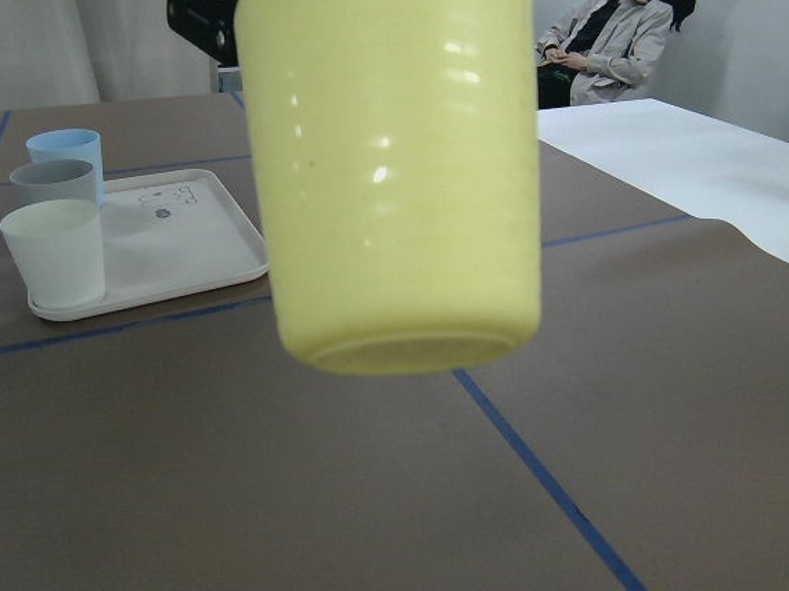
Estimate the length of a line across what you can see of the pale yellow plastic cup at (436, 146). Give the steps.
True size ≈ 7.2 cm
Opposite edges: (253, 156), (536, 141)
Size in pixels = √((536 - 253)² + (156 - 141)²) = 283 px
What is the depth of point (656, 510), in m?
0.38
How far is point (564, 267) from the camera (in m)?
0.64
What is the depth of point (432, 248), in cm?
14.0
